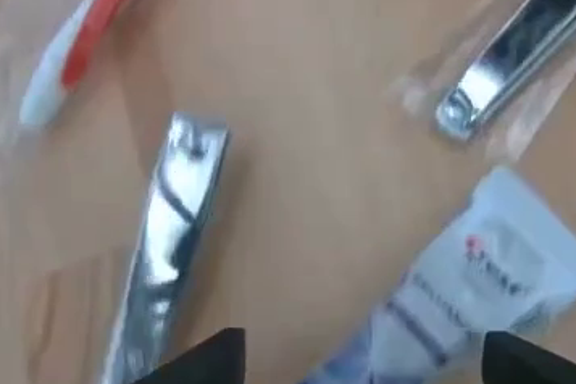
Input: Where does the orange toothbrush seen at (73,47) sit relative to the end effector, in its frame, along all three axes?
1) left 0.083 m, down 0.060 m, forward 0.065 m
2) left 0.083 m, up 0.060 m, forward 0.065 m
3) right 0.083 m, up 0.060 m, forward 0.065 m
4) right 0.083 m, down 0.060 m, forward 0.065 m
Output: 2)
